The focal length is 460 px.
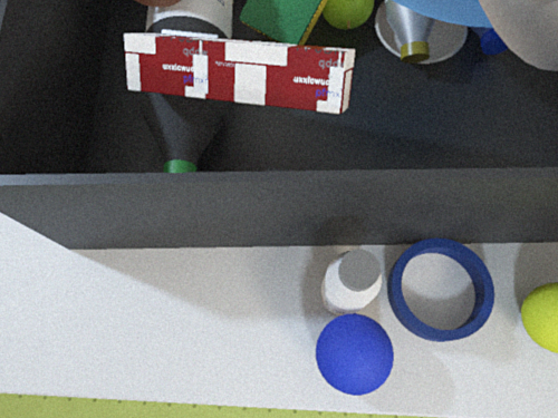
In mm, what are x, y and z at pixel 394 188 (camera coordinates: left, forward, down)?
(-80, 316, -14)

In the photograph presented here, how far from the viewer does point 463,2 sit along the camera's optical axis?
0.40 meters

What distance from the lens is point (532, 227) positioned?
1.339 ft

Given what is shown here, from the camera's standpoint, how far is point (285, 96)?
352mm

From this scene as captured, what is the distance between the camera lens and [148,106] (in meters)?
0.43

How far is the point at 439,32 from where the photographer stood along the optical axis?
53.6 centimetres

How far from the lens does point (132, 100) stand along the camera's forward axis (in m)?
0.52

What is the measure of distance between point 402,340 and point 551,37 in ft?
0.95

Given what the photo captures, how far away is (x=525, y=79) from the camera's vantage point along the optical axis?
1.696 feet

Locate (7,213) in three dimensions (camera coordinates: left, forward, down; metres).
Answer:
(0.207, 0.359, 0.003)

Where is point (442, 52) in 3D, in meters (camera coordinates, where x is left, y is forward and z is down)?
(-0.186, 0.520, -0.178)

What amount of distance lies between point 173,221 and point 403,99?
0.958 ft

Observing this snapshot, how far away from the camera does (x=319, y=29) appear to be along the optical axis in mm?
545

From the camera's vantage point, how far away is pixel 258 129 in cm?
50.3
